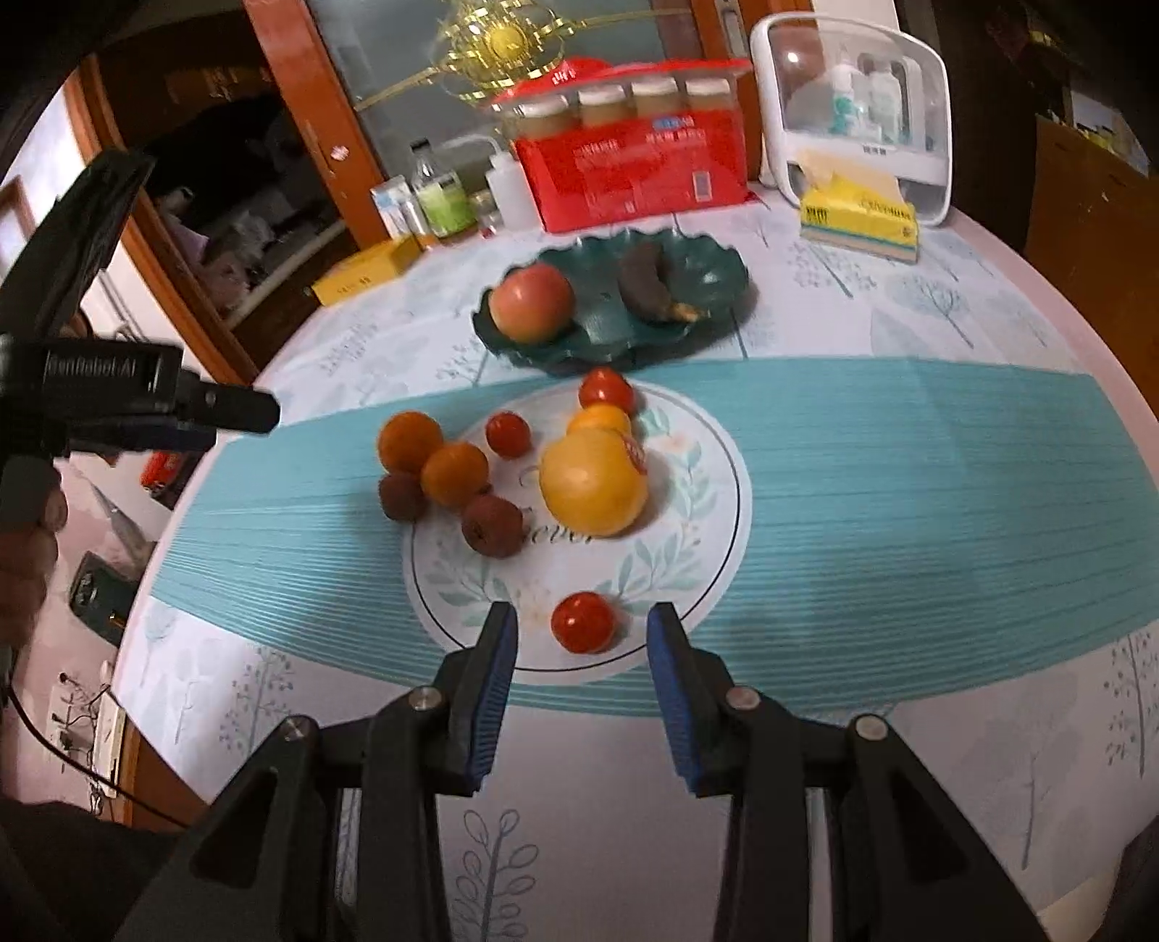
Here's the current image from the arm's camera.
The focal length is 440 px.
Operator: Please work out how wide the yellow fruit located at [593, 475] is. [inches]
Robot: 2.0 inches
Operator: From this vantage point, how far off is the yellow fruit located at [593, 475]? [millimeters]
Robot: 197 millimeters
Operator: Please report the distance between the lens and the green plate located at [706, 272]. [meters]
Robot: 0.346 meters
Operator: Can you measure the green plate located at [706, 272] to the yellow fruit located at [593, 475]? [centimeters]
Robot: 26.3 centimeters
